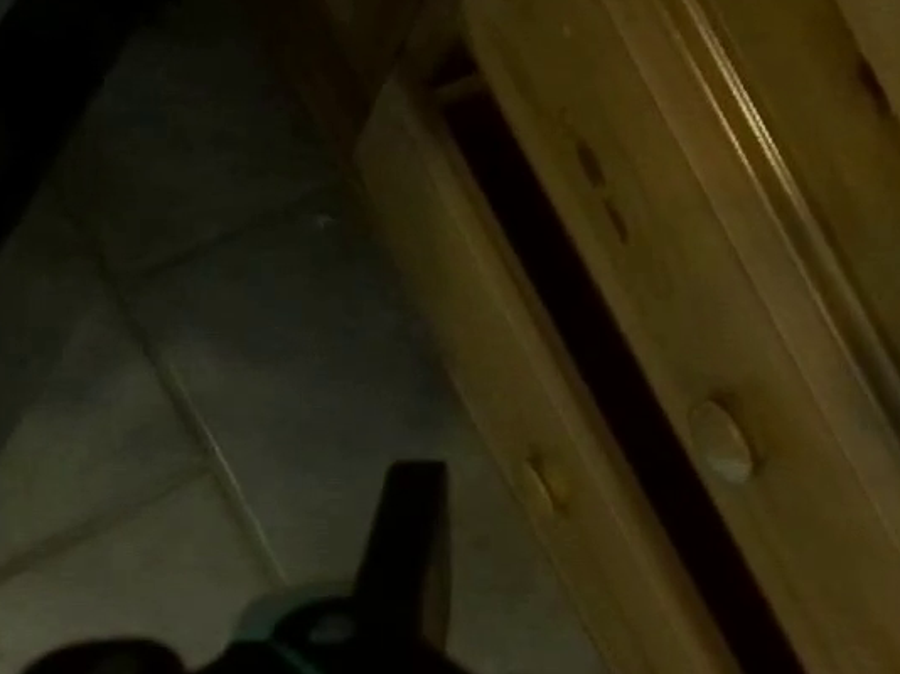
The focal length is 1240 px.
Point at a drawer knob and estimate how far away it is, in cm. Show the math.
Position in the image: (727, 455)
Edge pixels: (696, 403), (744, 483)
Apparent span = √((744 − 696)² + (483 − 403)²) = 93 px
Real span ≈ 4.7 cm
Depth = focal length × real span ÷ apparent span = 1240 × 4.7 ÷ 93 = 62.7 cm
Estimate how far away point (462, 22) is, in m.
0.664
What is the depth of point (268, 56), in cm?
103.8
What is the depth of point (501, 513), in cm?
104.3
